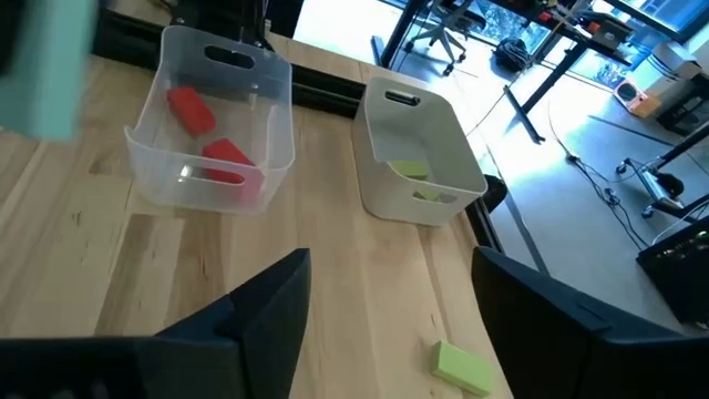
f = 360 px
Depth reading at point (99, 154)? Tell me briefly. Estimated at 1.1 ft.
From where the camera stands, is point (326, 161) or point (633, 236) closer? Answer in a sentence. That would be point (326, 161).
Point (240, 90) and point (326, 161): distance? Tell me briefly. approx 0.5 ft
